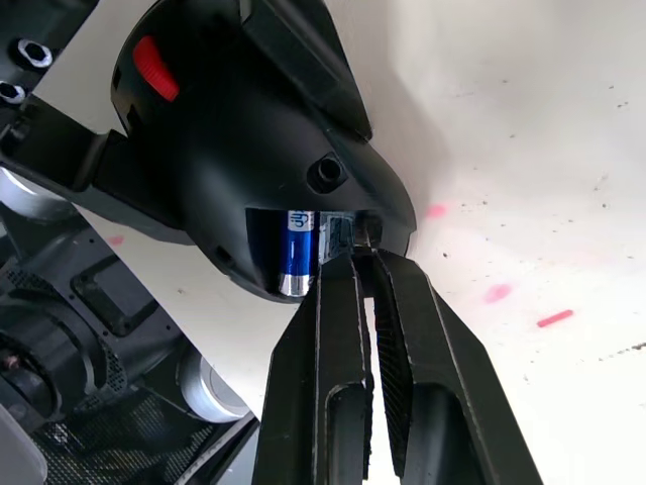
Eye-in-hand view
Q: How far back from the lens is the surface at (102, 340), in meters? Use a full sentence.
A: In this image, the depth of the surface at (102, 340) is roughly 0.324 meters.
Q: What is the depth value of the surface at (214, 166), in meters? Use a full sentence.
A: The surface at (214, 166) appears at a camera distance of 0.105 meters.
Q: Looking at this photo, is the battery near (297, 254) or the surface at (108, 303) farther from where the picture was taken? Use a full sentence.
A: Between the battery near (297, 254) and the surface at (108, 303), the one lying at greater depth is the surface at (108, 303).
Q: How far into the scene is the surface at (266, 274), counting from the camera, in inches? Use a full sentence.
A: The distance from the camera to the surface at (266, 274) is 4.8 inches.
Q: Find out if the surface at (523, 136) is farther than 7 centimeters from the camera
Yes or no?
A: yes
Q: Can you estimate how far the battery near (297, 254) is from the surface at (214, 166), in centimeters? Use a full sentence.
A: The distance from the surface at (214, 166) to the battery near (297, 254) is 3.6 centimeters.
